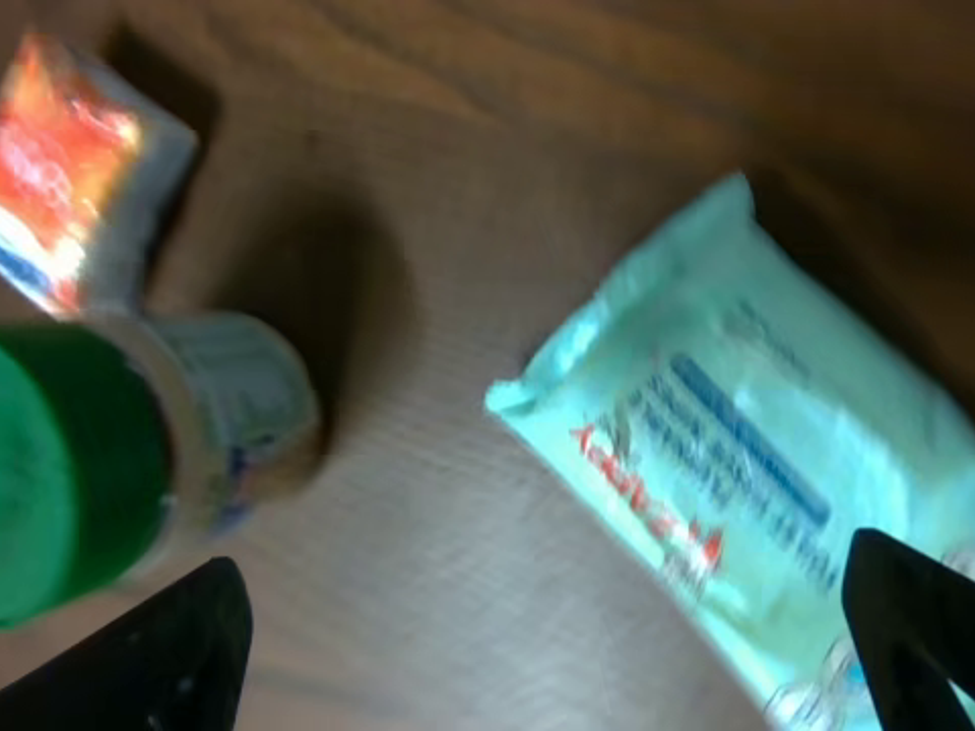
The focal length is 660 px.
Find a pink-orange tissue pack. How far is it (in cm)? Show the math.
Location: (84, 151)
Opposite edges: (30, 299), (115, 74)
Apparent size = sqrt((115 - 30)^2 + (299 - 74)^2) = 241 px
Actual size ≈ 7.4 cm
Distance = focal length * actual size / apparent size = 660 * 7.4 / 241 = 20.3 cm
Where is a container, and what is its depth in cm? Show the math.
Location: (94, 439)
Opposite edges: (94, 322), (106, 584)
Apparent size = sqrt((106 - 94)^2 + (584 - 322)^2) = 262 px
Actual size ≈ 5.8 cm
Distance = focal length * actual size / apparent size = 660 * 5.8 / 262 = 14.6 cm
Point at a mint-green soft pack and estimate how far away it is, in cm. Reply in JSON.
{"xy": [748, 435], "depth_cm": 14.5}
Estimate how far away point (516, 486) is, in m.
0.187
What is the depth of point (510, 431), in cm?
18.6
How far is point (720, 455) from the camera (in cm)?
14.7
